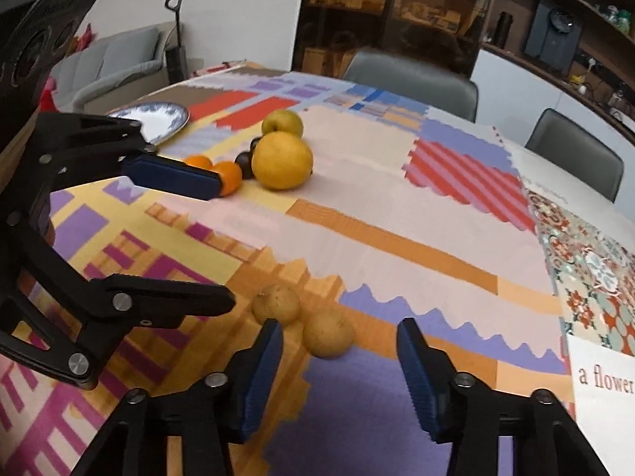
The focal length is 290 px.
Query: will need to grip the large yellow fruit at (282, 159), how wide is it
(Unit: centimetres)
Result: Roughly 5.2 cm.
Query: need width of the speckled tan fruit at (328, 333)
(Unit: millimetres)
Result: 26 mm or so.
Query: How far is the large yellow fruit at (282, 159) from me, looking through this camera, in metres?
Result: Around 0.225 m.
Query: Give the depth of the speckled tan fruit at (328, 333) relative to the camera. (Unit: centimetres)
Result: 14.3 cm or so.
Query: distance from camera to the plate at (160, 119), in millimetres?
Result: It's roughly 335 mm from the lens.
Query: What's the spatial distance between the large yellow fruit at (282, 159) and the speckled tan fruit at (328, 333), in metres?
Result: I get 0.149 m.
